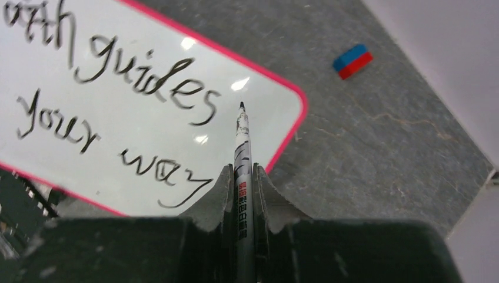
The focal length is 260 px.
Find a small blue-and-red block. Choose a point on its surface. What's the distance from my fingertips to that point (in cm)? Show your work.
Where the fingertips would meet: pixel (245, 171), depth ~ 15.0 cm
Small blue-and-red block: pixel (356, 58), depth ~ 49.2 cm
Forward = object depth - fingertip depth = 49.2 - 15.0 = 34.2 cm
Right of the fingertips ~ 21.2 cm
Down from the fingertips ~ -17.9 cm
Total distance = sqrt(forward**2 + right**2 + down**2) = sqrt(34.2**2 + 21.2**2 + (-17.9)**2) = 44.0 cm
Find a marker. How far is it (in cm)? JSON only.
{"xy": [243, 165], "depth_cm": 13.5}
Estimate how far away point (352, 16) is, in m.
0.545
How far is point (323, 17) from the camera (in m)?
0.529
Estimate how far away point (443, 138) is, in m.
0.547
